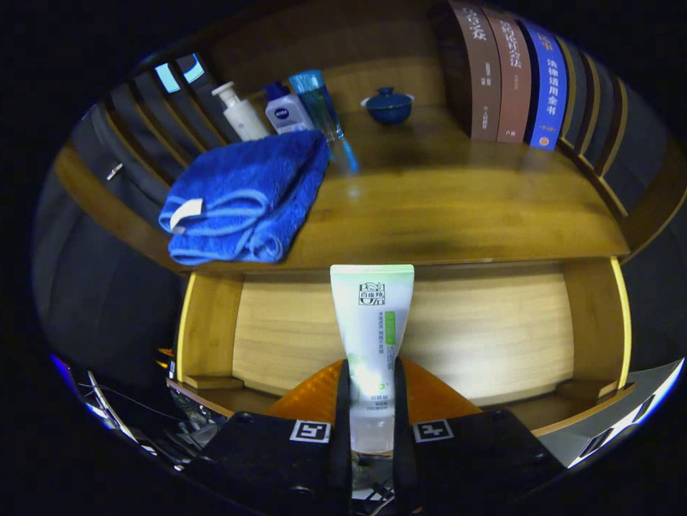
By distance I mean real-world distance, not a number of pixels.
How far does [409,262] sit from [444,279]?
0.11 meters

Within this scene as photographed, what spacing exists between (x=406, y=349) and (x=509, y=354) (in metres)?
0.12

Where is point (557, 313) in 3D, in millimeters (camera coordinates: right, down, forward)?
(258, 76, 188)

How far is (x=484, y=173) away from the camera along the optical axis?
0.19 meters

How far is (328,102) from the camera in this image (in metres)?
0.24

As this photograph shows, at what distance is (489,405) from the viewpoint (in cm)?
17.6

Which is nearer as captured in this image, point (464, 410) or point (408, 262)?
point (464, 410)

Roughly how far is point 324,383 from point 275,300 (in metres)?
0.23

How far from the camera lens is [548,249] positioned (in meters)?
0.13

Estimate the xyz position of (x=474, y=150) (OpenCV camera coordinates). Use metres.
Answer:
(0.146, -0.147, 0.214)

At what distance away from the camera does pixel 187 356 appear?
0.23 meters

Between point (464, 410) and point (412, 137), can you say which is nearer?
point (464, 410)

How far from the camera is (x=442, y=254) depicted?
164 mm

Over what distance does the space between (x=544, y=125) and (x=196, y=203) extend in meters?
0.40

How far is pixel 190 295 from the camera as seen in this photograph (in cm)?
25.5

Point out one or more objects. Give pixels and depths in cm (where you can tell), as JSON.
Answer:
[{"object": "pale tube", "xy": [371, 336]}, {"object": "countertop", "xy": [456, 208], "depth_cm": 18.2}, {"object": "small blue lidded bowl", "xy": [388, 105], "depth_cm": 23.8}, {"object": "white pump bottle", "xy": [239, 111], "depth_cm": 24.6}, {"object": "blue-capped bottle", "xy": [287, 109], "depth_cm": 26.4}, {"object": "folded blue towel", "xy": [244, 197], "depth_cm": 19.0}]

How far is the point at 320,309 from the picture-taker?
0.29 m

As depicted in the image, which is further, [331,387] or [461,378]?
[461,378]
